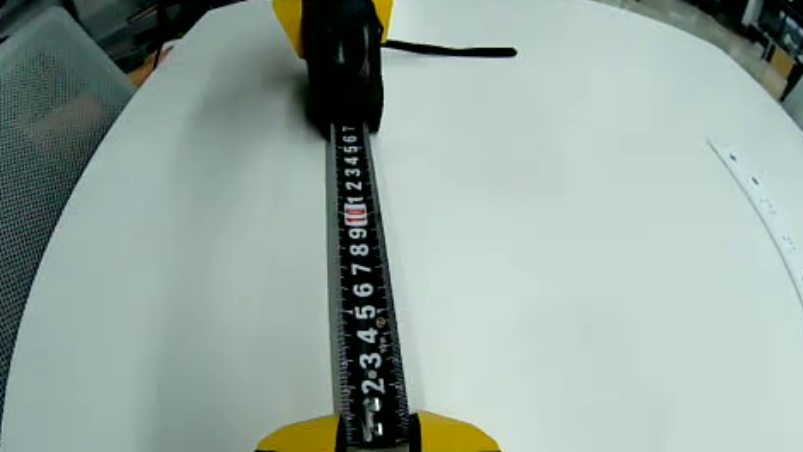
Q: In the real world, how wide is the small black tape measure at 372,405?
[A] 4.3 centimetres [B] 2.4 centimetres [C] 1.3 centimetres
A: B
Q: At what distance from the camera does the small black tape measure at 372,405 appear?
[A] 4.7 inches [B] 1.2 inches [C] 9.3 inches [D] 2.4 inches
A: A
